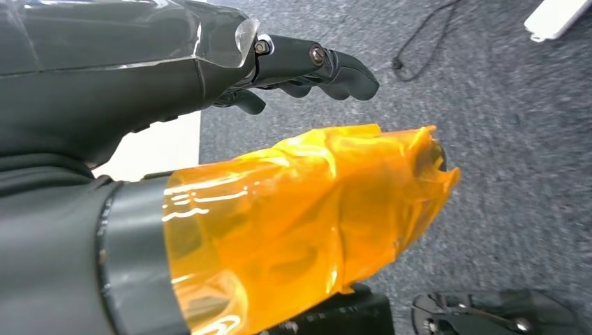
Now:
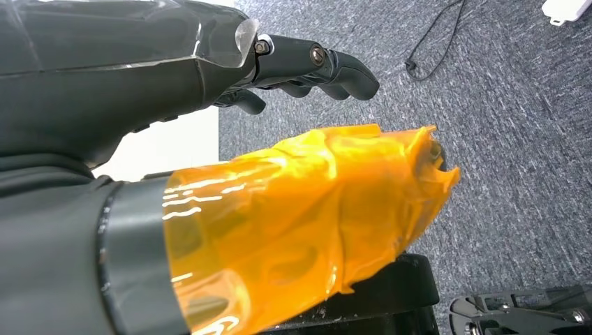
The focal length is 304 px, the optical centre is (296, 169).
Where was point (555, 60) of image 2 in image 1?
[532, 76]
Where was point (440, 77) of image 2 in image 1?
[424, 79]
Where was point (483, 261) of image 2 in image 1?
[447, 261]
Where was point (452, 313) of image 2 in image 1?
[414, 307]
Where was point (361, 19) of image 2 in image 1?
[353, 11]
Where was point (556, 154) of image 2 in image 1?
[522, 167]
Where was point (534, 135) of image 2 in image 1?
[505, 147]
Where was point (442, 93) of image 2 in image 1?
[425, 96]
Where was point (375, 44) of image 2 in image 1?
[364, 38]
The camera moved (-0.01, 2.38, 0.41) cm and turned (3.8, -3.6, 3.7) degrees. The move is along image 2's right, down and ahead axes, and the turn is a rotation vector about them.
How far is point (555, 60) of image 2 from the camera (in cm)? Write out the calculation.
Match in image 1: (532, 76)
Lens distortion: small
With the camera's turn undone = (532, 76) rotated by (-3.8, 3.6, -3.7) degrees = (553, 77)
Shift in y = 77 - 60 = 17 px
Pixels from centre = 77 - 169 = -92 px
Depth = (focal length × move down - pixels from centre × move ahead) / shift = (304 × 2.38 - (-92) × 0.41) / 17 = (723.52 - (-37.72)) / 17 = 761.24 / 17 = 44.8 cm
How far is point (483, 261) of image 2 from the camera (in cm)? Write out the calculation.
Match in image 1: (447, 261)
Lens distortion: small
With the camera's turn undone = (447, 261) rotated by (-3.8, 3.6, -3.7) degrees = (482, 276)
Shift in y = 276 - 261 = 15 px
Pixels from centre = 276 - 169 = 107 px
Depth = (focal length × move down - pixels from centre × move ahead) / shift = (304 × 2.38 - 107 × 0.41) / 15 = (723.52 - 43.87) / 15 = 679.65 / 15 = 45.3 cm
